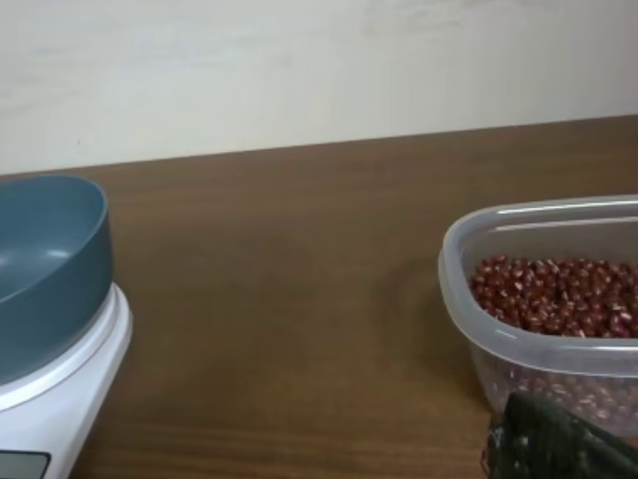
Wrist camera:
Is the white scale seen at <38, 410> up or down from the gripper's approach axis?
down
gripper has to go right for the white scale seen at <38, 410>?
nope
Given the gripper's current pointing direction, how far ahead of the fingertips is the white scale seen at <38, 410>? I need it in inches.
6.4 in
